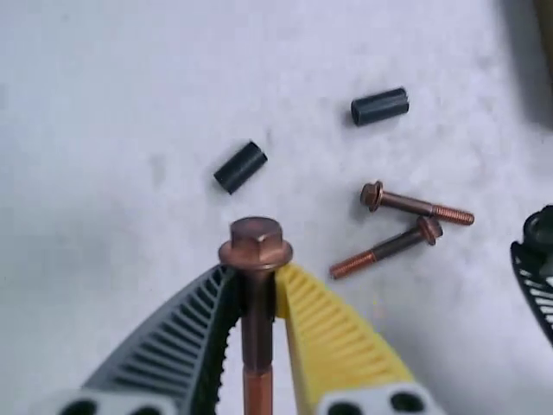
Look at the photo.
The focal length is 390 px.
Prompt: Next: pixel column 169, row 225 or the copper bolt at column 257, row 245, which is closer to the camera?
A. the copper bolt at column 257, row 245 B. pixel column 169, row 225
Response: A

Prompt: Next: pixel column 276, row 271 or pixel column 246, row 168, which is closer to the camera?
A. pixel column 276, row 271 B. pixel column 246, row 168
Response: A

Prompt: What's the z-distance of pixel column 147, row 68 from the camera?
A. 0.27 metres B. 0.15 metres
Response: A

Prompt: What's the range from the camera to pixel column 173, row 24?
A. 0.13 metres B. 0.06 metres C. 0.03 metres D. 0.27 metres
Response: D

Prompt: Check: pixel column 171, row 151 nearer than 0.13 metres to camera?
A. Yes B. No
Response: B

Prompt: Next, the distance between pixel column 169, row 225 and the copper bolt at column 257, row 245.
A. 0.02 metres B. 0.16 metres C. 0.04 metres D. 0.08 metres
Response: B

